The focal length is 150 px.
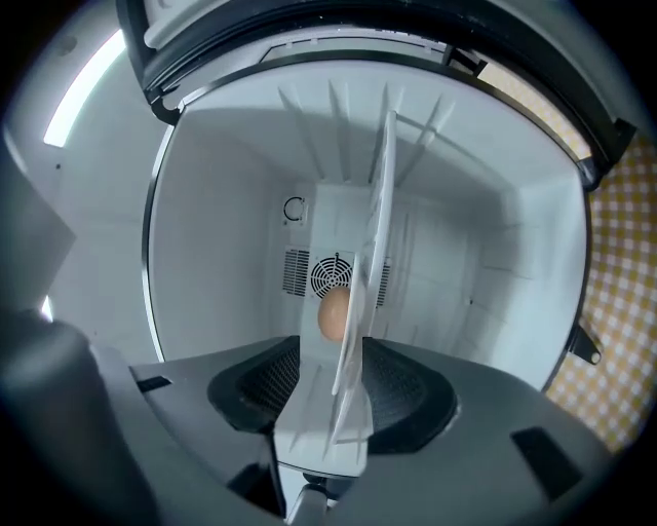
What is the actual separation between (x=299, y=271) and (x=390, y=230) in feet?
0.61

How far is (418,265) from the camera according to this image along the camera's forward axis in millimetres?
258

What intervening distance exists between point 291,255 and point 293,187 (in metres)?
0.13

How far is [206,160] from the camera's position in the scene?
12.9cm

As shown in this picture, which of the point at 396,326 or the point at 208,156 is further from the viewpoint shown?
the point at 396,326

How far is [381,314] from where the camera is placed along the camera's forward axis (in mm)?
277

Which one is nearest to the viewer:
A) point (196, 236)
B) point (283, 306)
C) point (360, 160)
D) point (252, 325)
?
point (196, 236)

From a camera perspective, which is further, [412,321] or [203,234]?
[412,321]

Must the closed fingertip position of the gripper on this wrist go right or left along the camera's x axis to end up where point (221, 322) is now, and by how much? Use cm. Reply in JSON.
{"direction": "left", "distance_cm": 14.8}

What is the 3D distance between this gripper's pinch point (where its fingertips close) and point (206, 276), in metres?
0.16

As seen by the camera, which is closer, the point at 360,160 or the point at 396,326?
the point at 360,160

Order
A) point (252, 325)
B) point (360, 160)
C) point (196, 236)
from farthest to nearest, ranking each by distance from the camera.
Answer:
1. point (252, 325)
2. point (360, 160)
3. point (196, 236)

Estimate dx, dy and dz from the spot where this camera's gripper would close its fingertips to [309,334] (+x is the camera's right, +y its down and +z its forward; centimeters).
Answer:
(-3.4, 9.5, 19.7)

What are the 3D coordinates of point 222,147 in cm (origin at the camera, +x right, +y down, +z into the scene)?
(-12.5, -13.5, 13.6)

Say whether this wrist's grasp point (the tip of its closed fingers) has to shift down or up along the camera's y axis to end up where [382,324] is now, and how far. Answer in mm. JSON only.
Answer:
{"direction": "down", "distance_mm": 65}

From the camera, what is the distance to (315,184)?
10.61 inches

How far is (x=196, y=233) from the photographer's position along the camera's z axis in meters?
0.14

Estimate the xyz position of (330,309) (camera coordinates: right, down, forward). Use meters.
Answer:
(0.001, 0.047, 0.151)

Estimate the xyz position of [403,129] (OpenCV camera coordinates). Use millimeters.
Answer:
(67, -120, 107)

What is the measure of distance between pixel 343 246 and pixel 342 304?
14.6cm

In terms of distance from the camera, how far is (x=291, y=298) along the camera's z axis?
1.001ft

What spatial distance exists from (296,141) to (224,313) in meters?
0.24

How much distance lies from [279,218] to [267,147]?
137 mm

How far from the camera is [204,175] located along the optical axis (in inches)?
5.26

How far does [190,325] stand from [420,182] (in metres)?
0.36

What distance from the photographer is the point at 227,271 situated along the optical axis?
0.20m

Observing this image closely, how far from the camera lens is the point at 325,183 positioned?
265 millimetres
